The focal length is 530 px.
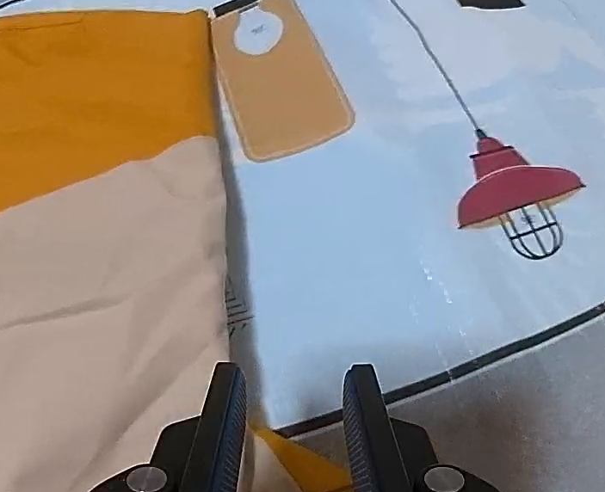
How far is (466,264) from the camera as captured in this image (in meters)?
0.235

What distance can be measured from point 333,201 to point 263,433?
111 mm

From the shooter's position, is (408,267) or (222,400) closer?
(222,400)

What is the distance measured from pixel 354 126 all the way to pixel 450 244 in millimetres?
77

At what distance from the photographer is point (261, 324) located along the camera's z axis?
8.67 inches

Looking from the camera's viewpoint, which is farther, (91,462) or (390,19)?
(390,19)

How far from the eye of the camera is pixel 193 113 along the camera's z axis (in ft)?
0.766

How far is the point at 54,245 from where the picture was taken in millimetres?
193

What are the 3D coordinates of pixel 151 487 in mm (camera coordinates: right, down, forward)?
(-23, 38, 75)

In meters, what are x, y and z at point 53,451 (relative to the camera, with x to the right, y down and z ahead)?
(-0.092, 0.077, 0.172)

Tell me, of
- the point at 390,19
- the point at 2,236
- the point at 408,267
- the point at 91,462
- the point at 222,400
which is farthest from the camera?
the point at 390,19

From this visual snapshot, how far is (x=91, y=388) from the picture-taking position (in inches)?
6.88

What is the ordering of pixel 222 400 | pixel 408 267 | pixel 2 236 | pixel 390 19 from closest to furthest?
pixel 222 400, pixel 2 236, pixel 408 267, pixel 390 19

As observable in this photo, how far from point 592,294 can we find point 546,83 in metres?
0.134

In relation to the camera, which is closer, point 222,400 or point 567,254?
point 222,400

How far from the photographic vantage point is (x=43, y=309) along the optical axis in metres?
0.184

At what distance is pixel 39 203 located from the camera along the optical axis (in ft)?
0.656

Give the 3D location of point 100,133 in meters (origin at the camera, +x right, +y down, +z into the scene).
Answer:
(-0.090, -0.050, 0.221)

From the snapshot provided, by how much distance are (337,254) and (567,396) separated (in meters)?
0.123

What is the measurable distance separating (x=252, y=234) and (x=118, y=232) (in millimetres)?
64

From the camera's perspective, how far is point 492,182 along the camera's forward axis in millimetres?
254

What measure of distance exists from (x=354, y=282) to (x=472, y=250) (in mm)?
58

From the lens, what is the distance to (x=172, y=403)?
0.563ft
